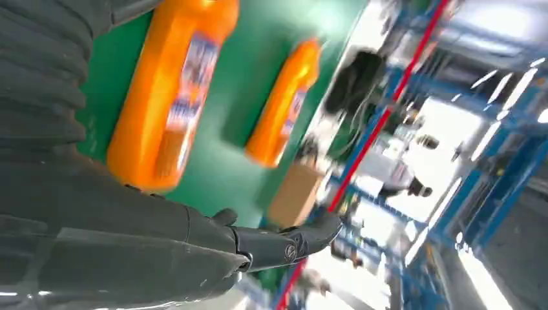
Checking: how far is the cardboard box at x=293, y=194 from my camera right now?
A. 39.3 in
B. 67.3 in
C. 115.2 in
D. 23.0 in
A. 39.3 in
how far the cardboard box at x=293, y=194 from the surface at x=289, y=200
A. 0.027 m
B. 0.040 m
A. 0.027 m
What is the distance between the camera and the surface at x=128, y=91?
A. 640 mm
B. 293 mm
B. 293 mm
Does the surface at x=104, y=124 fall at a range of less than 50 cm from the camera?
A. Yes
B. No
A. Yes
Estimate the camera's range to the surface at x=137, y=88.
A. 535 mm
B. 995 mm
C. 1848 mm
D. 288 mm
D. 288 mm
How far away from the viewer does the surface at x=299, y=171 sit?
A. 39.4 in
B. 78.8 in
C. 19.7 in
A. 39.4 in
